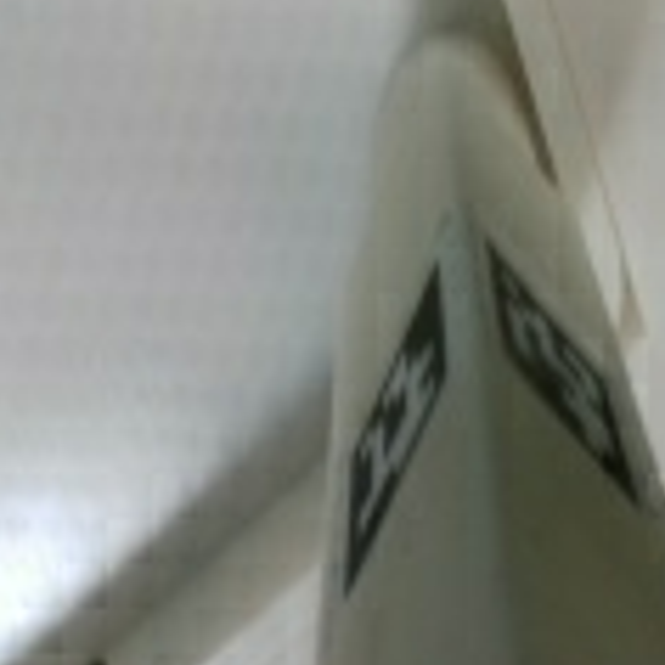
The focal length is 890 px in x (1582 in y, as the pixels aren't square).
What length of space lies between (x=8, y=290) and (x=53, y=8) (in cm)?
3.6

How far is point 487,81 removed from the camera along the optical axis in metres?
0.162

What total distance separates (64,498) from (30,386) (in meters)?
0.016

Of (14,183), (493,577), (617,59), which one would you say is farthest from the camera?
(14,183)

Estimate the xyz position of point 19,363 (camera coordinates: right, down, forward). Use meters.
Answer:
(-0.066, 0.004, 0.200)

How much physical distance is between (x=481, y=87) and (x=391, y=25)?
0.027m

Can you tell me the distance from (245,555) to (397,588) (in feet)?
0.390

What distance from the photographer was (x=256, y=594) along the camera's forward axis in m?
0.189

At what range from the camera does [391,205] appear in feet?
0.476

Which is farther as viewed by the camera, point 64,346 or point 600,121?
point 64,346

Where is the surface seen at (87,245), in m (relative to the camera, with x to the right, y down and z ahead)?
(-0.051, -0.010, 0.193)

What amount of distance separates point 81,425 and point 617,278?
0.116 meters

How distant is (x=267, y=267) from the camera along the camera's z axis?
0.630 feet

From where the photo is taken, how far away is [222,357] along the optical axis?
0.647ft

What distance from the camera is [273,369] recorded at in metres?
0.197

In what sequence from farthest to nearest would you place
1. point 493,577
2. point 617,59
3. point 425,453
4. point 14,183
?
point 14,183 > point 617,59 > point 425,453 > point 493,577

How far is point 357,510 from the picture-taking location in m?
0.106

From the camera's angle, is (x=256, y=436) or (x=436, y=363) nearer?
(x=436, y=363)

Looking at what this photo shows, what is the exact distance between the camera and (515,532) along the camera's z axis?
0.232ft

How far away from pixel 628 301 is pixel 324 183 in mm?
64

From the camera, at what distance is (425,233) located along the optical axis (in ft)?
0.395

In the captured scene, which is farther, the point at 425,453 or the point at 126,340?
the point at 126,340

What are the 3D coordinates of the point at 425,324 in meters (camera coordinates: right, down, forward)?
(0.011, -0.001, 0.106)
